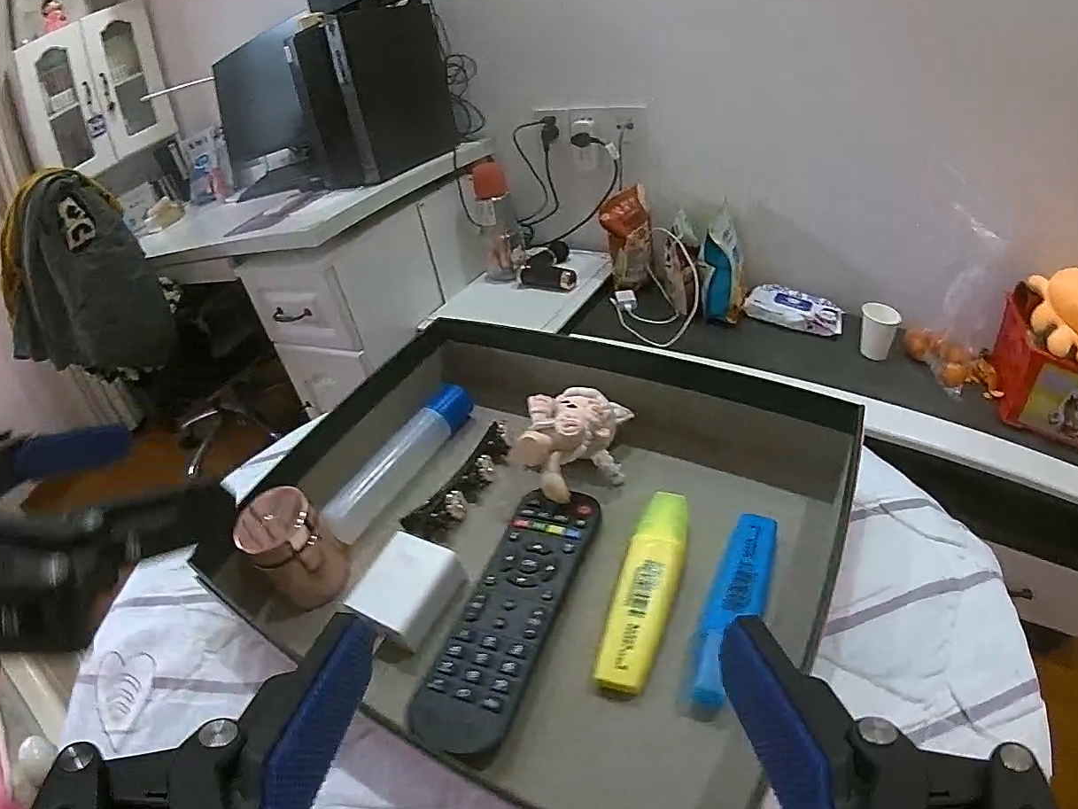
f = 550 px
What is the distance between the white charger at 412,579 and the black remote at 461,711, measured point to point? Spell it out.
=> Three inches
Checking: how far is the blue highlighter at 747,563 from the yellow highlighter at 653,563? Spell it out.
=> Two inches
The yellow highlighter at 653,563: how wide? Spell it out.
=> One inch
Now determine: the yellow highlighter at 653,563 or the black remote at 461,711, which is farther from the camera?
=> The yellow highlighter
